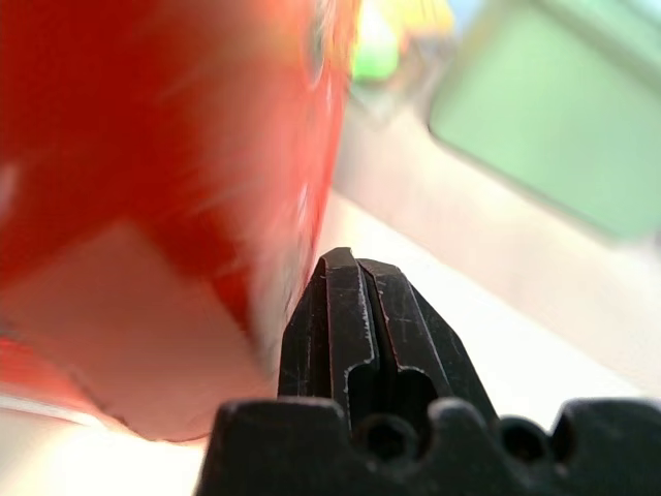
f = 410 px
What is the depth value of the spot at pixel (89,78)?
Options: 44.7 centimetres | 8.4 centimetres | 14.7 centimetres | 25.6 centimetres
8.4 centimetres
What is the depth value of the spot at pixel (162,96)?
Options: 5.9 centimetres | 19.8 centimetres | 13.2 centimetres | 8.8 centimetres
8.8 centimetres
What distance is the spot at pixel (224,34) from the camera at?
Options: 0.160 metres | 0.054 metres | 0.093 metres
0.093 metres
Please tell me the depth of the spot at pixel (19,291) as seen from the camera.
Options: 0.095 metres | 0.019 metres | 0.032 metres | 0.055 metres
0.095 metres
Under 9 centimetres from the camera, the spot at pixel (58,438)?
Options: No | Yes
No
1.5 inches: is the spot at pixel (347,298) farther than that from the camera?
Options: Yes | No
Yes
